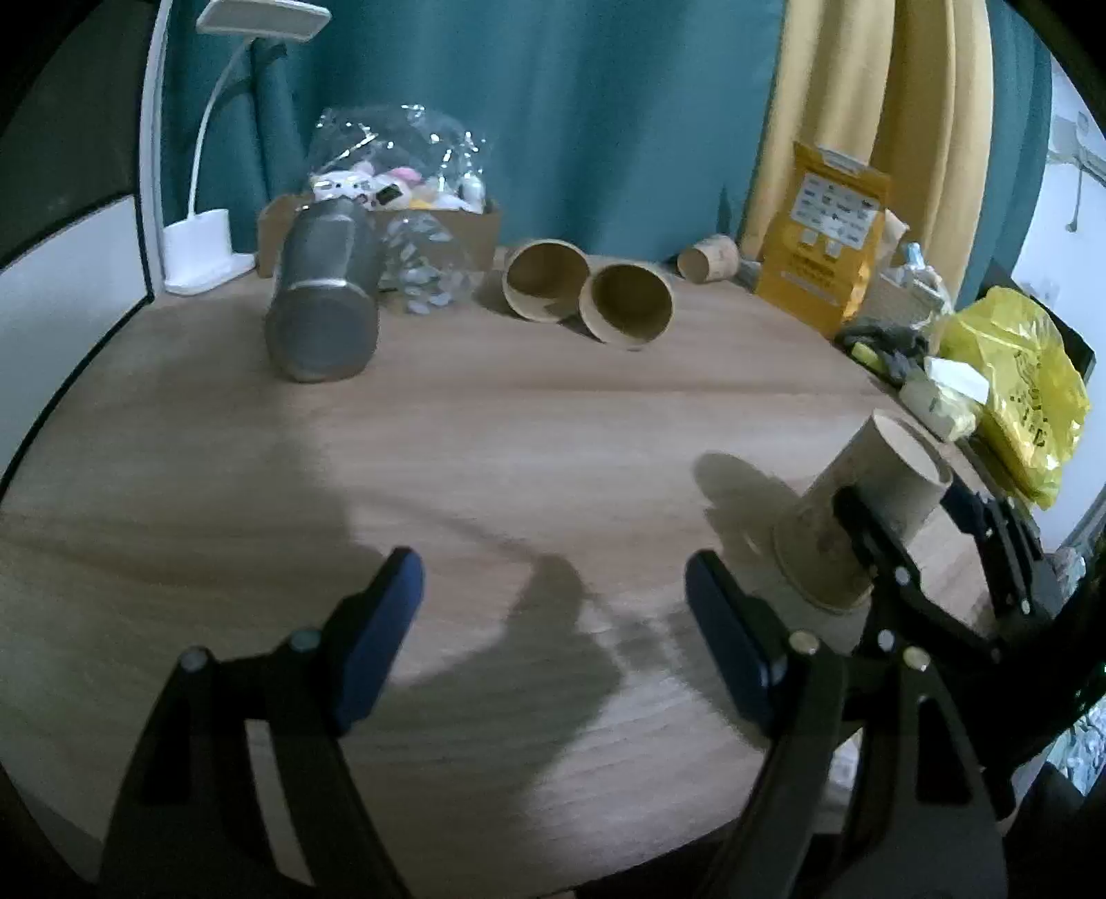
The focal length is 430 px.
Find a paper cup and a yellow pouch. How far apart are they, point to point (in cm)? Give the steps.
Paper cup: pixel (628, 304), depth ≈ 34.8 cm
Yellow pouch: pixel (827, 229), depth ≈ 43.4 cm
Difference in the image plane ≈ 36.1 cm
Depth difference = 43.4 − 34.8 = 8.6 cm
Distance = √(difference in the image plane² + depth difference²) = √(36.1² + 8.6²) = 37.1 cm
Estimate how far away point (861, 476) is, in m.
0.148
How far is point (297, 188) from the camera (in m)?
0.360
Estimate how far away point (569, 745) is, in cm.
11.3
